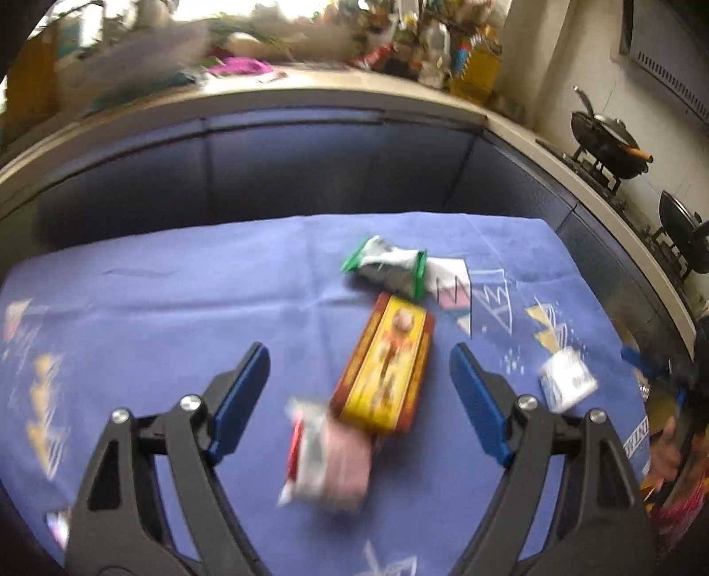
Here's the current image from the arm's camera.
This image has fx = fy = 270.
[request] the small white paper cup or the blurred pink-and-white crumpled wrapper nearer to camera
Answer in a sentence.
[reply] It's the blurred pink-and-white crumpled wrapper.
[request] need width of the flat yellow-and-red cardboard box
Tell me briefly.
[reply] Roughly 5.5 centimeters.
[request] Which of the flat yellow-and-red cardboard box and the blue cloth is at the front, depth-wise? Answer in a sentence.
[reply] It looks like the flat yellow-and-red cardboard box is nearer.
[request] Measure how far the flat yellow-and-red cardboard box @ (385, 365) and the small white paper cup @ (567, 380) are from each other. Tell me briefly.
[reply] 19.0 centimeters
